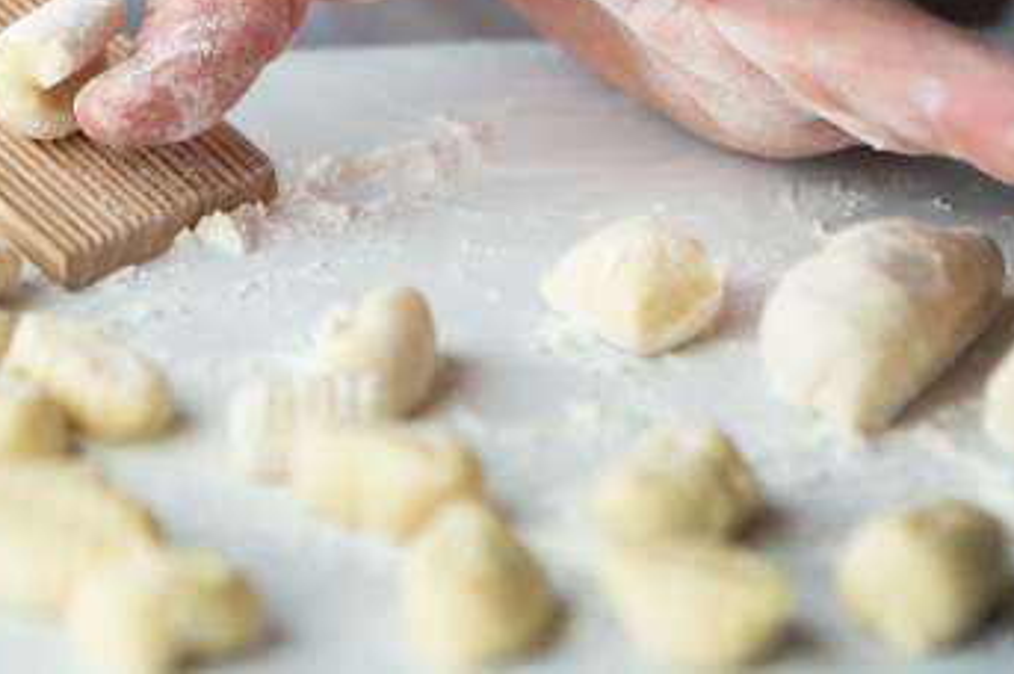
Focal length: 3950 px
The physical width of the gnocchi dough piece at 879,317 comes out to 1.0 inches.
